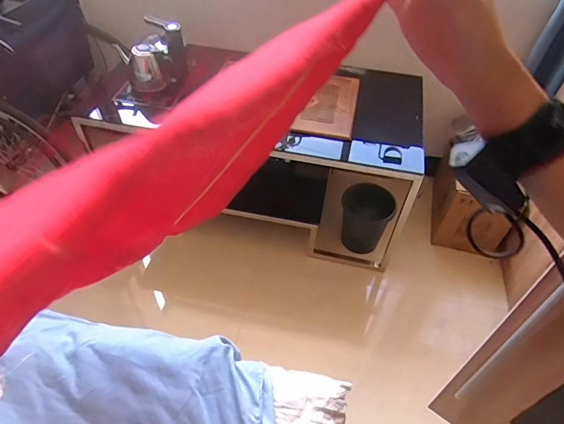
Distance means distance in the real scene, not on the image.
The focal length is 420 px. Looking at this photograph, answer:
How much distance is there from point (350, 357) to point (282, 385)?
42.10 inches

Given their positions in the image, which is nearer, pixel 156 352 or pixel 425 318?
pixel 156 352

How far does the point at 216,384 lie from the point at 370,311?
3.515ft

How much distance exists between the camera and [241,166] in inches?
19.38

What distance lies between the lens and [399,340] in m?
1.81

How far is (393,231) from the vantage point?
5.662ft

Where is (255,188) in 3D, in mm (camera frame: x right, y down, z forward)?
(-108, -97, 1720)

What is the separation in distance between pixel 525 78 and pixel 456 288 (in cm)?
155.1

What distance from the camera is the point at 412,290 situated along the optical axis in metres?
1.74

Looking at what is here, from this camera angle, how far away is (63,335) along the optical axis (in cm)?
92.7

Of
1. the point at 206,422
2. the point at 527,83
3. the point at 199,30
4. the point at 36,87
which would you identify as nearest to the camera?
the point at 527,83

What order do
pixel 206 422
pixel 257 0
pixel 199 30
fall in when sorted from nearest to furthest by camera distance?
pixel 206 422 < pixel 257 0 < pixel 199 30

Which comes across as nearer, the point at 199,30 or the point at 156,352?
the point at 156,352

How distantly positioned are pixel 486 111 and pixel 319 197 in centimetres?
142.6

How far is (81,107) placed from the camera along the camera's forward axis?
6.959 ft

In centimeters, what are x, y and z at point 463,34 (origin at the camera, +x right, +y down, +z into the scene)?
(13.1, -12.8, 30.2)

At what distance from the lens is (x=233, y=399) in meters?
0.85

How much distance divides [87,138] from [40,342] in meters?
0.84

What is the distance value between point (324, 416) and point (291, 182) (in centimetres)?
105.0

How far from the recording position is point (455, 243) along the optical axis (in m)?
1.79

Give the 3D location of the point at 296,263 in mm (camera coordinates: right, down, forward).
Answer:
(61, 222, 1815)

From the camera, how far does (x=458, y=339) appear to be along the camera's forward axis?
173.7 centimetres

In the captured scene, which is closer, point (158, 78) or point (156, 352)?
point (156, 352)
